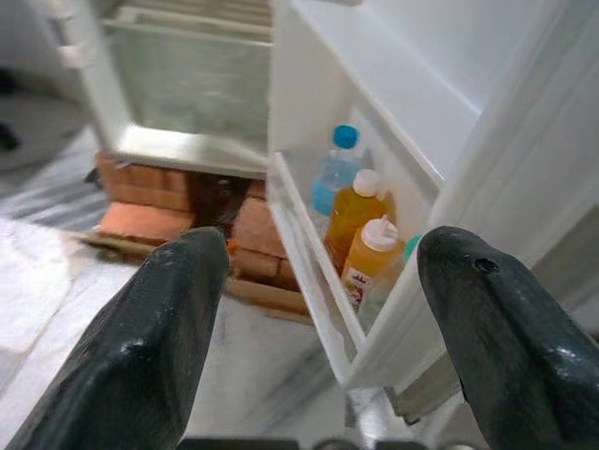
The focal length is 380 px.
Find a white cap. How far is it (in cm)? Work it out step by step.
Position in the image: (367, 180)
Endpoints: (366, 169), (366, 196)
Span in the image = 196 - 169 = 27 px
Actual span ~ 3.1 cm
Depth = focal length * actual span / span in the image = 380 * 3.1 / 27 = 43.6 cm
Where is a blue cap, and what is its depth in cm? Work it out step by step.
Position in the image: (346, 135)
Endpoints: (334, 133), (356, 140)
Span in the image = sqrt((356 - 334)**2 + (140 - 133)**2) = 23 px
Actual span ~ 2.7 cm
Depth = focal length * actual span / span in the image = 380 * 2.7 / 23 = 44.6 cm
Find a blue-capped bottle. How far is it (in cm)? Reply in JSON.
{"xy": [338, 169], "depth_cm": 46.4}
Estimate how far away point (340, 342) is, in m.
0.470
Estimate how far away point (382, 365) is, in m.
0.400
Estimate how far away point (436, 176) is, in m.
0.240
